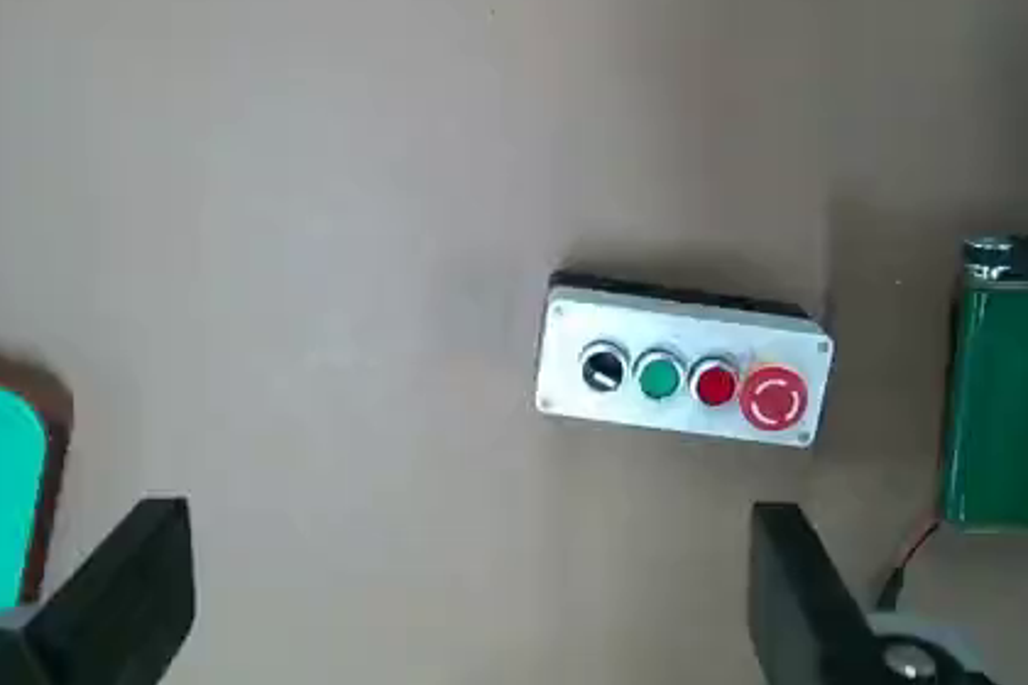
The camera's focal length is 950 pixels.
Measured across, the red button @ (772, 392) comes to 4 centimeters.
